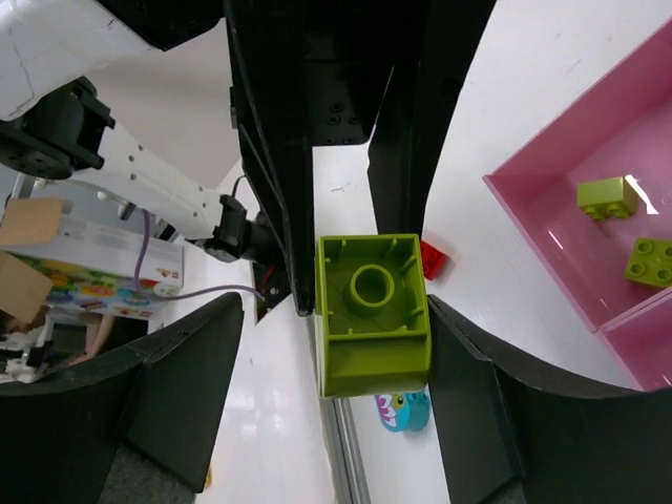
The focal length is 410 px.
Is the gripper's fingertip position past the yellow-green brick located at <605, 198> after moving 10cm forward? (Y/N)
N

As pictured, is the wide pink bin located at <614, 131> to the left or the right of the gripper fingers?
Right

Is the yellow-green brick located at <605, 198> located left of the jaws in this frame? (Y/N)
N

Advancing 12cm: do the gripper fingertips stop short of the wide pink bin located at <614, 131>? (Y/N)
Y

